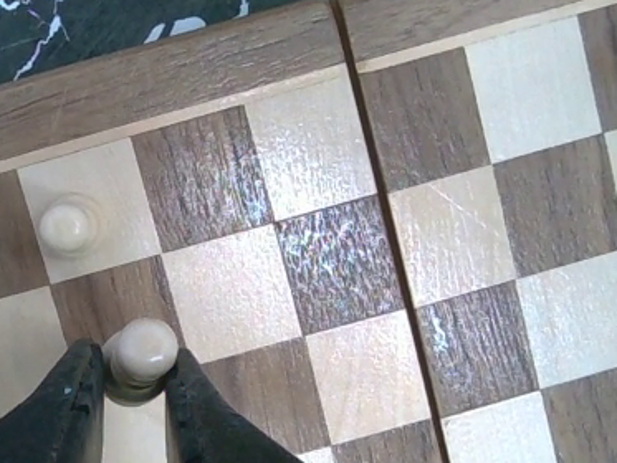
> What distance is the spot at pixel [523, 103] from the camera at?
20.0 cm
> How much further away from here is the spot at pixel [611, 229] than the spot at pixel [162, 197]?
2.8 cm
> I'd like to know the distance between the spot at pixel [291, 182] and the spot at pixel [478, 100].
5.2 cm
